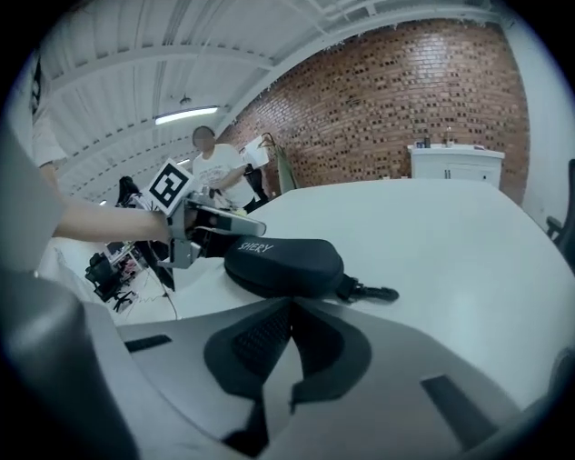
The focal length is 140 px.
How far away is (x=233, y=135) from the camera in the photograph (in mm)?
2941

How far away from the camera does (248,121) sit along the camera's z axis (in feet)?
8.049

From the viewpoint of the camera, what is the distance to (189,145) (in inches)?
144.68

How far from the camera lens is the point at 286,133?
84.15 inches

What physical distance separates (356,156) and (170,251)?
2.175 meters

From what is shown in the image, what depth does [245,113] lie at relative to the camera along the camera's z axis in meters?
2.372

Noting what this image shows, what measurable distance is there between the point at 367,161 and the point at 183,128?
167.32 inches

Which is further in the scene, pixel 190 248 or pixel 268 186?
pixel 268 186

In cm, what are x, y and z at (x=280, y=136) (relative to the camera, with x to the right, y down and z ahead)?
(-13.8, -171.5, 225.3)

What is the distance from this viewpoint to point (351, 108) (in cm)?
135.5

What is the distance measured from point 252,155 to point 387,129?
6.963 feet

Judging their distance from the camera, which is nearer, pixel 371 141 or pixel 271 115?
pixel 371 141

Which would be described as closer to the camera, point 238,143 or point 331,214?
point 331,214

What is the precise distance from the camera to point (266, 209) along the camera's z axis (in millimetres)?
539

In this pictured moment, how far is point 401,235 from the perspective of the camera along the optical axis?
0.572 feet

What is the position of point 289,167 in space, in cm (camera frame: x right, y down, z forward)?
(2.7, -100.8, 211.4)

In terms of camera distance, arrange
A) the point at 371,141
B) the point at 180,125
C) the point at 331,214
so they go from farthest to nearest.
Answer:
1. the point at 180,125
2. the point at 371,141
3. the point at 331,214

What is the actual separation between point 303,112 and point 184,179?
2.412m

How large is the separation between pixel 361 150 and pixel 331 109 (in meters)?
0.728

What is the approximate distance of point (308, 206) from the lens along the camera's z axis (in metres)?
0.412

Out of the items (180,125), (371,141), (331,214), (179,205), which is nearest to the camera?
(179,205)

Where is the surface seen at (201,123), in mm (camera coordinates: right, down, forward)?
(-2315, -2855, 2788)

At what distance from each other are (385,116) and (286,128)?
1.566 metres
